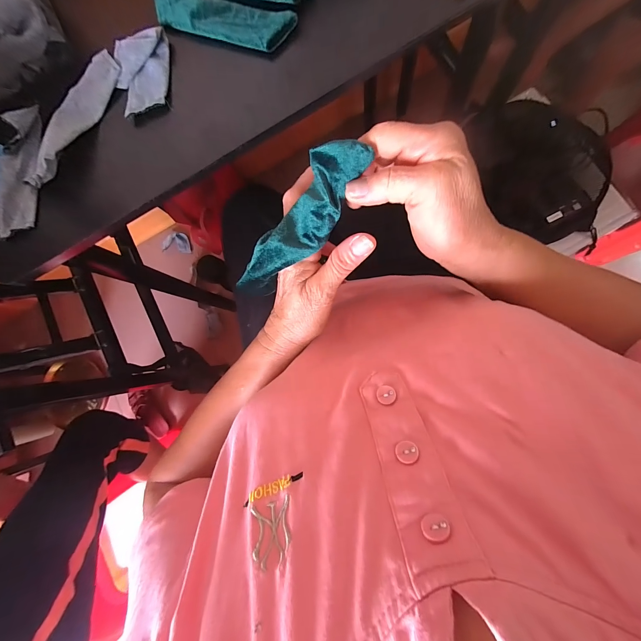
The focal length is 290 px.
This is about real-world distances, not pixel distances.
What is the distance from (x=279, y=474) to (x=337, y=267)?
153mm

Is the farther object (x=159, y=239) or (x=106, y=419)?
(x=159, y=239)

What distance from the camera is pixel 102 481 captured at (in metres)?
0.660

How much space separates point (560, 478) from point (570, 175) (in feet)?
1.970

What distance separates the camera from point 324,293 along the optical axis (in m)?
0.237

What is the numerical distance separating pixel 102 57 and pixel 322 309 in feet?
1.426

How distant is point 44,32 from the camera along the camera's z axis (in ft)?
1.129

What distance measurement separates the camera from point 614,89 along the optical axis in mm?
736

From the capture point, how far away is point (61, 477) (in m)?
0.653

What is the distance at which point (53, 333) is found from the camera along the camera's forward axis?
55.0 cm

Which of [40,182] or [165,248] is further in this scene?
[165,248]

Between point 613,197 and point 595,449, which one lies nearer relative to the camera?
point 595,449

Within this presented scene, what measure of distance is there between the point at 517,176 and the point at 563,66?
659mm

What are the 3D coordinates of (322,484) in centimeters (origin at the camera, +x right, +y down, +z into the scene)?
(0.1, 9.4, 16.5)

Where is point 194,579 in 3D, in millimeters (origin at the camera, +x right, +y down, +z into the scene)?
(-73, 150, 166)

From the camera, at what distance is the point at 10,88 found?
0.375 metres

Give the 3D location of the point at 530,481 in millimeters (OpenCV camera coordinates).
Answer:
(98, 75, 133)

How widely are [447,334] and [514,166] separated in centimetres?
50.3

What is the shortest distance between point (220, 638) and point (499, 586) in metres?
0.130

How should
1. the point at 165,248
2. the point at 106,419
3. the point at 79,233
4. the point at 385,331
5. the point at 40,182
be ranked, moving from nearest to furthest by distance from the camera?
the point at 385,331 < the point at 40,182 < the point at 79,233 < the point at 106,419 < the point at 165,248

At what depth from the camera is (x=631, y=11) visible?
65.6cm

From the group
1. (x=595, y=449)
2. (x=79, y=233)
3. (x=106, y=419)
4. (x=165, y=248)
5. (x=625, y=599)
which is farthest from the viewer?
(x=165, y=248)

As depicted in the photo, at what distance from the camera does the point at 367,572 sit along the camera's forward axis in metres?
0.130
